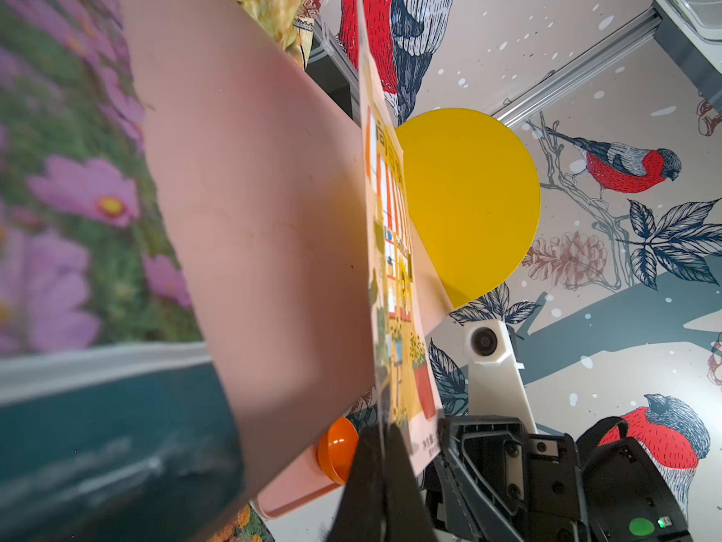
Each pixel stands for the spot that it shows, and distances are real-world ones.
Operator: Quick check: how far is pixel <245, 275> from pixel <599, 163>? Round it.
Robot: Around 76 cm, point to point.
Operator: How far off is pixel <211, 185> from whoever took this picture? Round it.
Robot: About 8 cm.
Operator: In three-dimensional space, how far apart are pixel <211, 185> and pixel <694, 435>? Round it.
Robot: roughly 82 cm
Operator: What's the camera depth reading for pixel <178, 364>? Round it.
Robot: Pixel <178, 364> sits about 5 cm away.
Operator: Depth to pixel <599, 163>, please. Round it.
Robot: I'd say 59 cm.
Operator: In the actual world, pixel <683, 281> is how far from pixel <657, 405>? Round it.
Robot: My estimate is 22 cm.
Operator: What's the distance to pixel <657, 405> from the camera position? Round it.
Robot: It's roughly 54 cm from the lens.
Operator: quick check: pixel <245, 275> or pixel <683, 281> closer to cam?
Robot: That's pixel <245, 275>.
